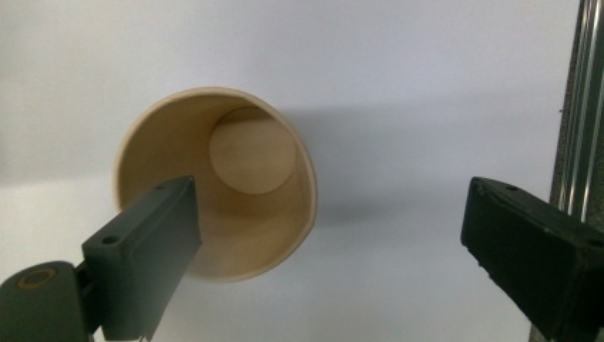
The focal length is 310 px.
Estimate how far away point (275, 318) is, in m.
0.221
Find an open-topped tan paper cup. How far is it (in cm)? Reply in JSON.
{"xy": [210, 134], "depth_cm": 18.1}
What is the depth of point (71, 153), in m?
0.194
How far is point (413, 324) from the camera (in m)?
0.219
